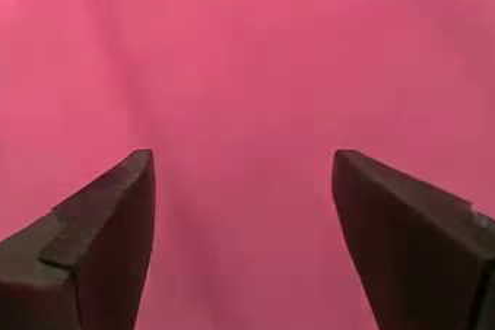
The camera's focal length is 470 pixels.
With a tolerance of 5 cm, is the gripper pointed at the cloth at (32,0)? (yes/no)
Answer: No
Compute the distance along the gripper's forward axis from the finger tips to the cloth.
Answer: Approximately 6.7 cm
